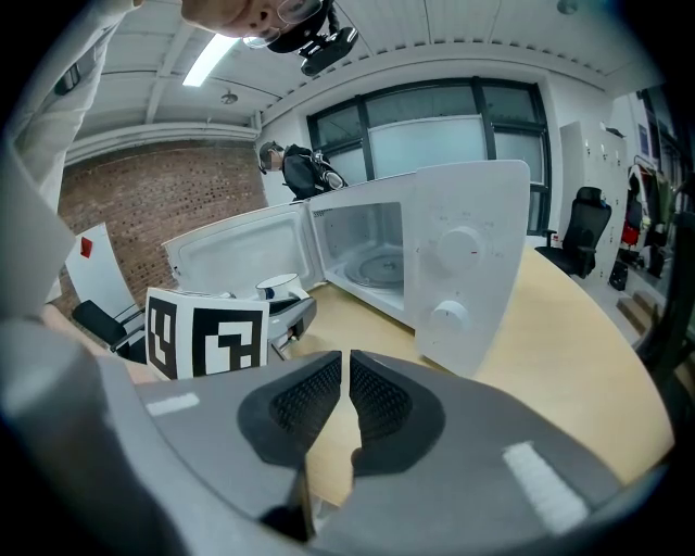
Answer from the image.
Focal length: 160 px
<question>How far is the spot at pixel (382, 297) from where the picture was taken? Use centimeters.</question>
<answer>31.2cm.</answer>
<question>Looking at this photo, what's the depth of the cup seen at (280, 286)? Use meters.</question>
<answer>0.241m.</answer>
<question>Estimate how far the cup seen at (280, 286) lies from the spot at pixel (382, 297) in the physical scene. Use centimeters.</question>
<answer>18.5cm.</answer>
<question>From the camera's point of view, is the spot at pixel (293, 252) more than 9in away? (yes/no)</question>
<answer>Yes.</answer>
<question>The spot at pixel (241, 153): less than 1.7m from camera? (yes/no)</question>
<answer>No.</answer>
